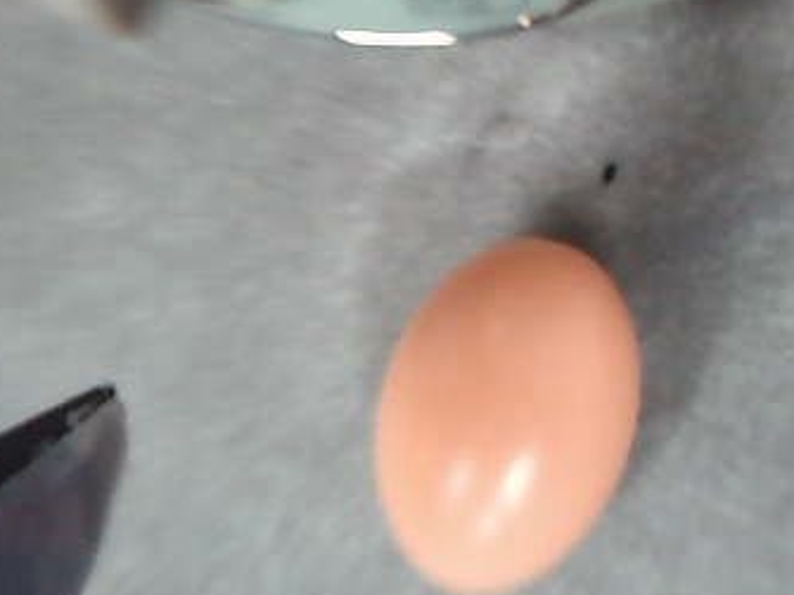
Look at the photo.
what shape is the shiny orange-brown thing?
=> it's a smooth oval, a bit longer than it is wide.
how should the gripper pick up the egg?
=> close on it slowly and gently, since the shell could crack if it's squeezed too hard.
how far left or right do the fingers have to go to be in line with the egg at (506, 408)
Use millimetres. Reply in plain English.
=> To line the gripper up with the egg at (506, 408), it needs to move 1 millimetre left.
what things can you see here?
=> an egg, a grey surface, a pale green glassy rim, a dark gripper tip and a small black speck
